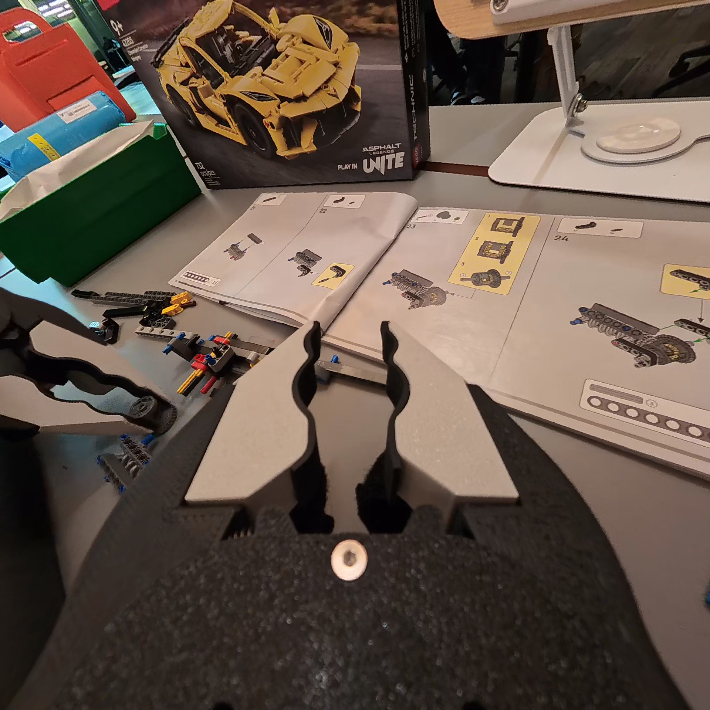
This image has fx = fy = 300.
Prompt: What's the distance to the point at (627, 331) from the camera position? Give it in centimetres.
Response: 18.7 centimetres

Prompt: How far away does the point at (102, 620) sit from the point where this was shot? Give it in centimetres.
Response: 4.6 centimetres

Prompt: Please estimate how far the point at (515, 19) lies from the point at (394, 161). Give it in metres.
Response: 0.157 metres

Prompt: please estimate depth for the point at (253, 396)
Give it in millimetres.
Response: 89 millimetres

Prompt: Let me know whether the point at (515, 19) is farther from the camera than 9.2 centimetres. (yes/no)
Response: Yes

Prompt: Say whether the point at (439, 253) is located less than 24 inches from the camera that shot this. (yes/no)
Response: Yes

